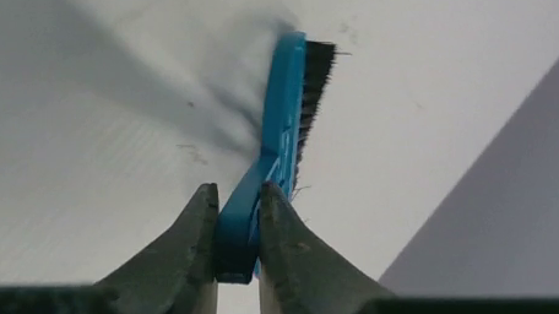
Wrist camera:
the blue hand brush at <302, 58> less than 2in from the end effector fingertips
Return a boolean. False
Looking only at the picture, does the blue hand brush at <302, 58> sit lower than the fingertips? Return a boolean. False
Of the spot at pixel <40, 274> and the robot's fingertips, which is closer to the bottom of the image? The spot at pixel <40, 274>
